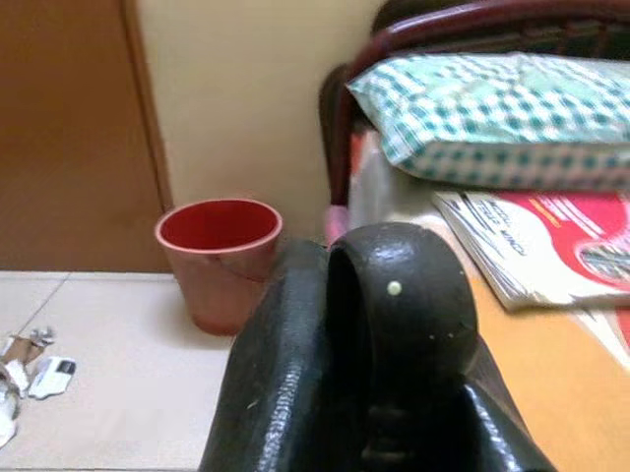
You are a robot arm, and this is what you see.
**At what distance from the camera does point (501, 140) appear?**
48.7 cm.

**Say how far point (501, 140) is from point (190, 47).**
73.3 cm.

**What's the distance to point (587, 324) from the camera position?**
34.9 cm.

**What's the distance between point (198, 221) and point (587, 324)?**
93.4 cm.

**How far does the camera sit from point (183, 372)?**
95.3 cm.

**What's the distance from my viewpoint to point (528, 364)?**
31.2 cm.

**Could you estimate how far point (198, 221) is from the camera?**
109.3 cm.

